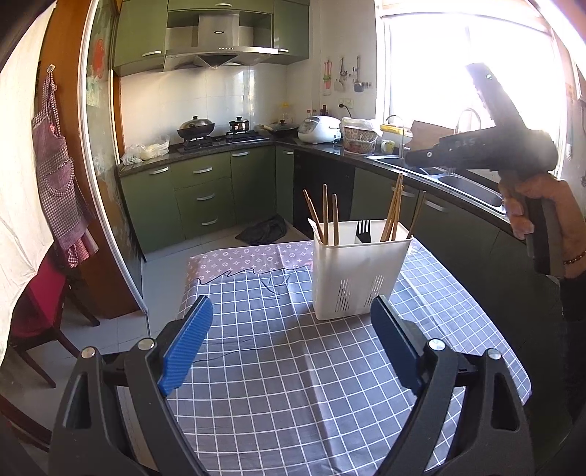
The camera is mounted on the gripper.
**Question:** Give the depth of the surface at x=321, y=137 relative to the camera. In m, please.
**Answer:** roughly 1.497 metres

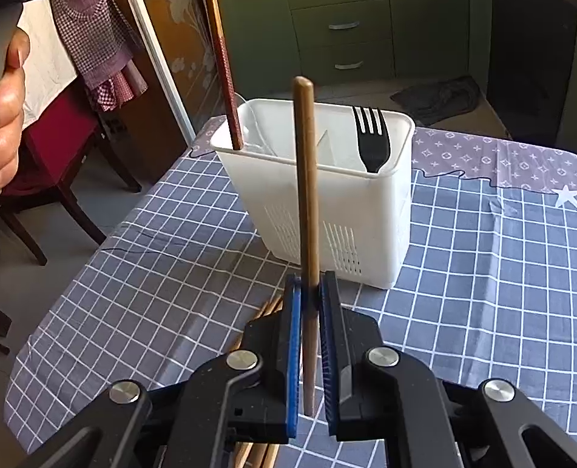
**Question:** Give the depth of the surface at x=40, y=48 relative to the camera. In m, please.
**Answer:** roughly 0.914 metres

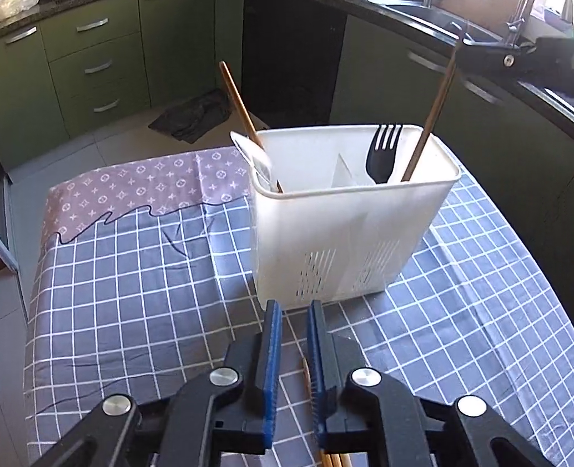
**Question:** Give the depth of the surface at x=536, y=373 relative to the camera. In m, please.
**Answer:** roughly 0.275 metres

